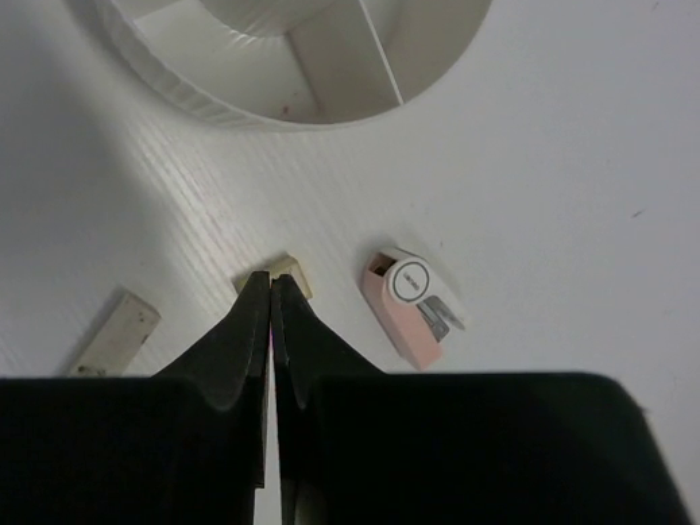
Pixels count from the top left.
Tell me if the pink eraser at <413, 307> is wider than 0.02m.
yes
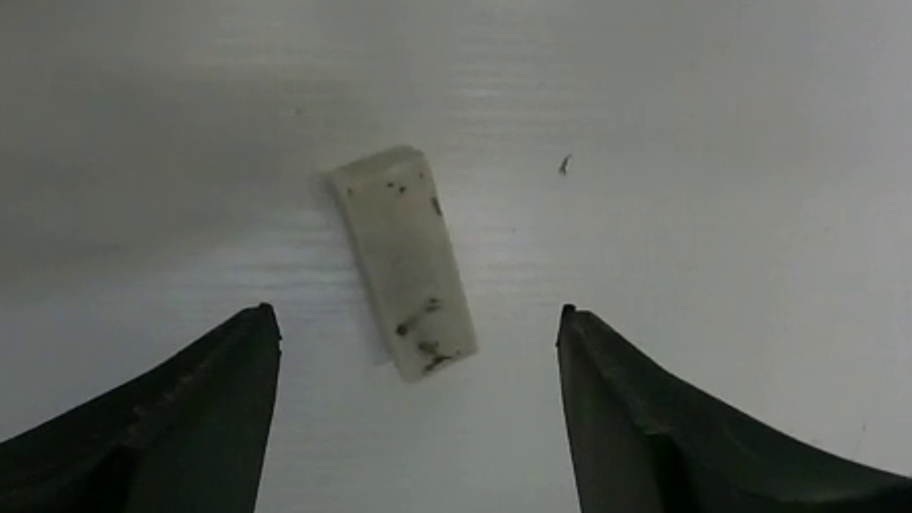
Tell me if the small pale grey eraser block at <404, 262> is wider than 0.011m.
yes
